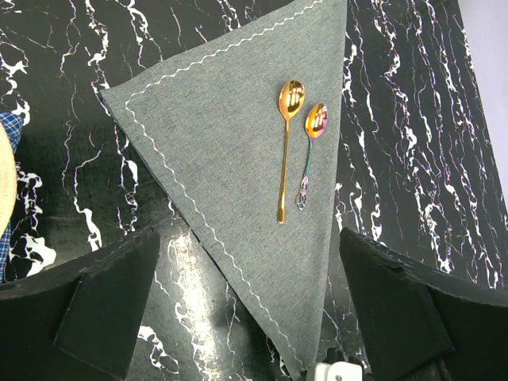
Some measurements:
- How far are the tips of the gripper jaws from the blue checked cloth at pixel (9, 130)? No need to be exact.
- 23 centimeters from the fingertips.
